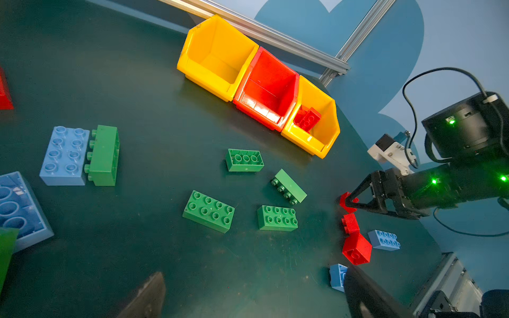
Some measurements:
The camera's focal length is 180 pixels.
Considering only the image's vertical axis, the way the end yellow bin at pixel (x=218, y=53) lies from the green brick at pixel (x=209, y=212) is up.
For horizontal centring in the image, the blue brick at pixel (x=66, y=153) has to move to the right.
Taking the blue brick at pixel (x=66, y=153) as reference, the red plastic bin at pixel (x=266, y=96) appears on the right side in the photo.
The end yellow bin at pixel (x=218, y=53) lies, in relation to the blue brick at pixel (x=66, y=153), on the right side of it in the image.
Moving the green brick at pixel (x=209, y=212) over to the blue brick at pixel (x=66, y=153) requires a horizontal shift in the frame to the left.
Considering only the image's vertical axis, the way the end yellow bin at pixel (x=218, y=53) lies from the blue brick at pixel (x=66, y=153) is up.
The answer for where the red plastic bin at pixel (x=266, y=96) is vertically in the image relative to the green brick at pixel (x=209, y=212) is up.
In terms of distance from the viewer, the red plastic bin at pixel (x=266, y=96) is, compared with the green brick at pixel (x=209, y=212), farther.
